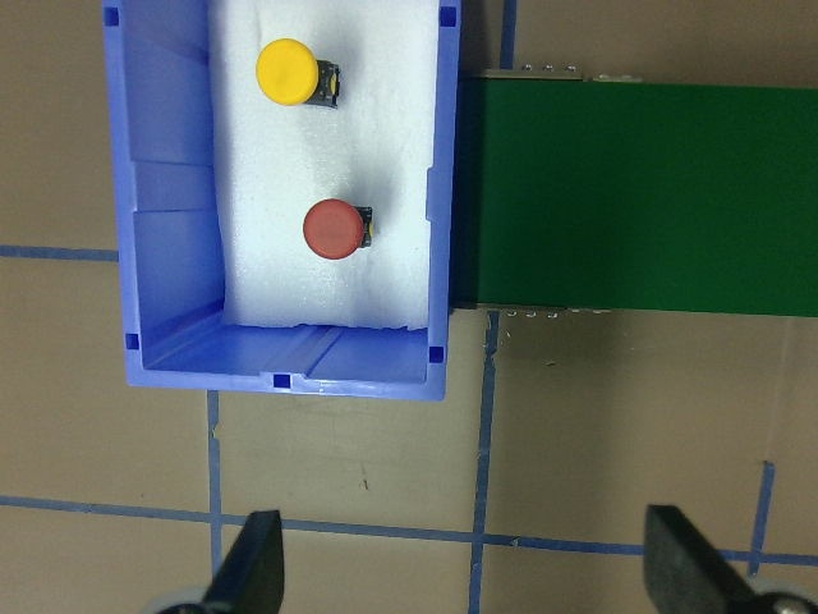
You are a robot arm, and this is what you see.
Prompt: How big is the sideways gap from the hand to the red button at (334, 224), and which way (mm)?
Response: Left: 64mm.

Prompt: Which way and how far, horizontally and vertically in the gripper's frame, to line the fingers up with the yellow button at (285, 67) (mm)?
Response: Left: 91mm, up: 180mm.

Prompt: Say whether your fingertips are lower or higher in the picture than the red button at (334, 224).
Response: Lower.

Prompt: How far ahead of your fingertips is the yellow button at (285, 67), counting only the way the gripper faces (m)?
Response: 0.218m.

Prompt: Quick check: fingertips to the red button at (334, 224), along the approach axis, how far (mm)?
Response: 225mm.

